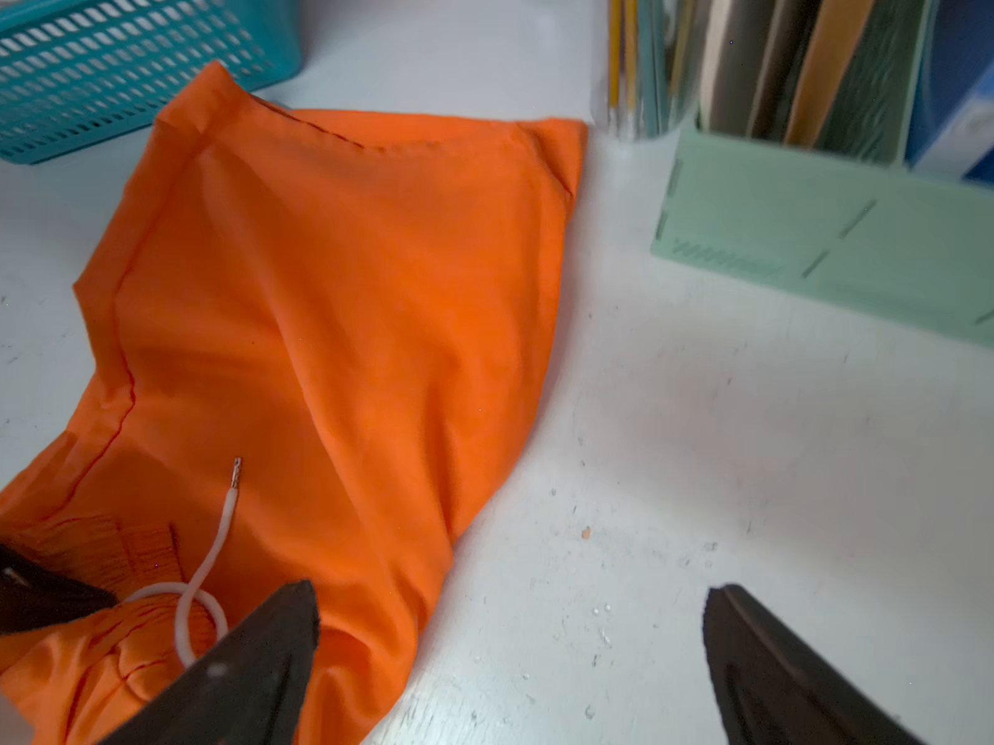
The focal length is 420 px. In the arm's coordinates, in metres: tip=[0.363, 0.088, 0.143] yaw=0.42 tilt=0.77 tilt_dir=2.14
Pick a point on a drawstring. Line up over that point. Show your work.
Drawstring: at (224, 516)
Spot straight below the gripper: (563, 552)
Gap right in the picture ≈ -0.194 m
Gap up in the picture ≈ 0.015 m
Picture right, in the arm's axes = (cos(yaw), sin(yaw)) = (cos(0.42), sin(0.42)) = (0.913, 0.408)
Picture up, in the arm's axes = (-sin(yaw), cos(yaw)) = (-0.408, 0.913)
Move = gap right · picture right + gap up · picture up = -0.194 · (0.913, 0.408) + 0.015 · (-0.408, 0.913) = (-0.183, -0.065) m
Goal = tip + move = (0.363, 0.088) + (-0.183, -0.065) = (0.180, 0.023) m
Distance to move = √((-0.183)² + (-0.065)²) = 0.194 m
Lined up to begin with (within 0.02 m)? 0.194 ≥ 0.02, so no
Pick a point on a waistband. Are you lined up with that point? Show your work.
Waistband: at (109, 541)
Spot straight below the gripper: (563, 552)
Gap right in the picture ≈ -0.244 m
Gap up in the picture ≈ 0.003 m
Picture right, in the arm's axes = (cos(yaw), sin(yaw)) = (cos(0.42), sin(0.42)) = (0.913, 0.408)
Picture up, in the arm's axes = (-sin(yaw), cos(yaw)) = (-0.408, 0.913)
Move = gap right · picture right + gap up · picture up = -0.244 · (0.913, 0.408) + 0.003 · (-0.408, 0.913) = (-0.224, -0.097) m
Goal = tip + move = (0.363, 0.088) + (-0.224, -0.097) = (0.139, -0.009) m
Distance to move = √((-0.224)² + (-0.097)²) = 0.244 m
Lined up (within 0.02 m)? 0.244 ≥ 0.02, so no
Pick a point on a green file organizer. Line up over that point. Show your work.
Green file organizer: at (909, 277)
Spot straight below the gripper: (563, 552)
Gap right in the picture ≈ 0.172 m
Gap up in the picture ≈ 0.121 m
Picture right, in the arm's axes = (cos(yaw), sin(yaw)) = (cos(0.42), sin(0.42)) = (0.913, 0.408)
Picture up, in the arm's axes = (-sin(yaw), cos(yaw)) = (-0.408, 0.913)
Move = gap right · picture right + gap up · picture up = 0.172 · (0.913, 0.408) + 0.121 · (-0.408, 0.913) = (0.108, 0.181) m
Goal = tip + move = (0.363, 0.088) + (0.108, 0.181) = (0.471, 0.269) m
Distance to move = √(0.108² + 0.181²) = 0.211 m
Lined up to begin with (within 0.02 m)? 0.211 ≥ 0.02, so no
